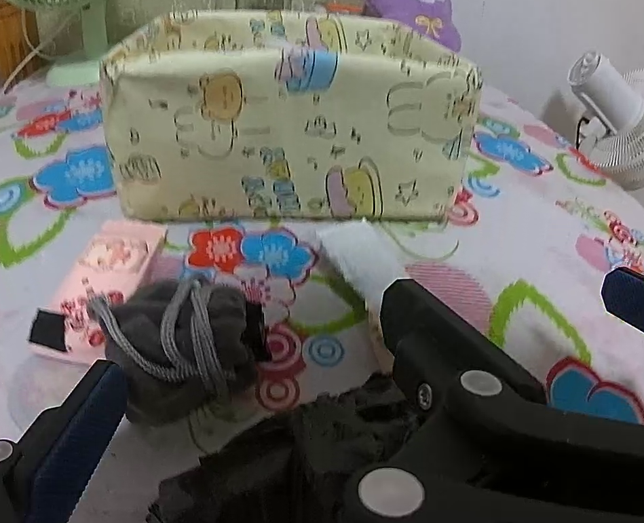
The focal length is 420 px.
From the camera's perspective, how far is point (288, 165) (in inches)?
8.23

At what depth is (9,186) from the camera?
9.69 inches

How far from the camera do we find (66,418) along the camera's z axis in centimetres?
7.6

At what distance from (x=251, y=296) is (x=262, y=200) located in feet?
0.189

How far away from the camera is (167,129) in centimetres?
18.2

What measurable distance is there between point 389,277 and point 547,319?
9.5 centimetres

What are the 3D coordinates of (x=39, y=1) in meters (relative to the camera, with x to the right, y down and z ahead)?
(-0.320, -0.300, 0.328)

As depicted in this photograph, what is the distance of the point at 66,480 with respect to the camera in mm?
68

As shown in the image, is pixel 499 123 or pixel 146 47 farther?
pixel 499 123

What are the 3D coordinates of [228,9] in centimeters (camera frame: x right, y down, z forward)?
(-14.4, -40.4, 56.9)

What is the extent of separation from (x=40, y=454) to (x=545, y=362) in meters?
0.197

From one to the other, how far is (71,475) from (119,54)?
17.6 cm

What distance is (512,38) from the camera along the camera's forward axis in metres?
0.678

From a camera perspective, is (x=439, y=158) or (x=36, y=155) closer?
(x=439, y=158)

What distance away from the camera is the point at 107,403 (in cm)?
9.3

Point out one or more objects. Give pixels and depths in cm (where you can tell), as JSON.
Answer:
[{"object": "yellow printed fabric box", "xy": [284, 126], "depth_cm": 19.4}, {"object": "pink packet", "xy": [101, 289]}, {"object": "crumpled black cloth", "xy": [271, 479]}]

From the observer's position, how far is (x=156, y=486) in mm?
119
